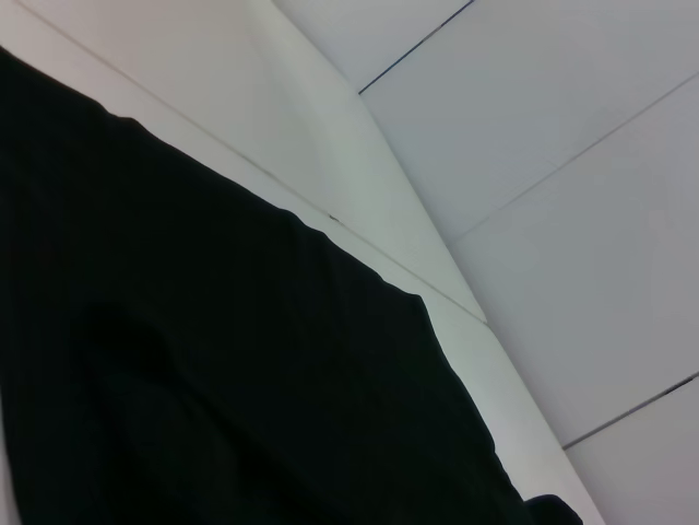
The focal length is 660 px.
Q1. Range to the point at (605, 456)?
A1. 949 mm

Q2. I'm wondering how far the point at (131, 160) is from the point at (556, 387).
A2. 803 mm

Q3. Tell me: the point at (224, 334) or the point at (556, 387), which is nearer the camera?
A3. the point at (224, 334)

Q4. Less than 300 mm between the lens and the point at (131, 160)? Return a boolean.
A4. false

Q5. distance from the point at (583, 446) to the point at (224, 334)?
A5. 767 mm

Q6. In this image, which is closer: the point at (436, 203) or the point at (583, 446)?
A6. the point at (583, 446)

Q7. What distance is the point at (485, 293) from the camera at?
A7. 1111 mm

